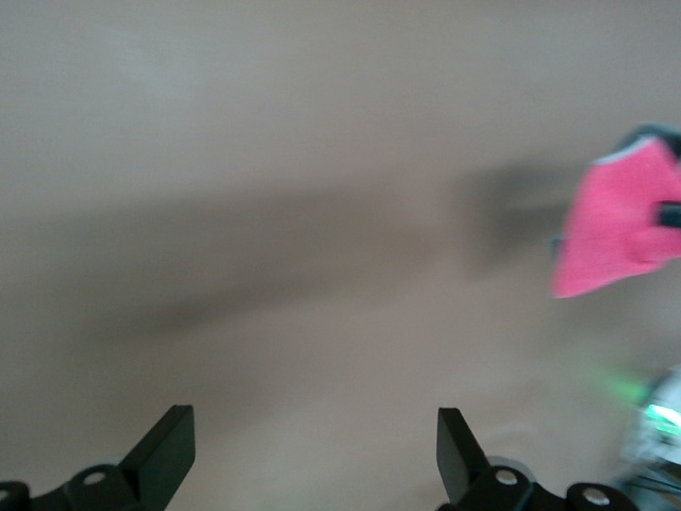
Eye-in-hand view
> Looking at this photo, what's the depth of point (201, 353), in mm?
492
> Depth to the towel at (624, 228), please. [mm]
347
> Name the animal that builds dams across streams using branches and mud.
Beaver
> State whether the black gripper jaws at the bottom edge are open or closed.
Open
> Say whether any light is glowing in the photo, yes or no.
Yes, a green one
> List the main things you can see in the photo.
Pink cloth, black gripper jaws, green light, pale surface
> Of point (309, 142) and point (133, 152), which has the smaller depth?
point (133, 152)
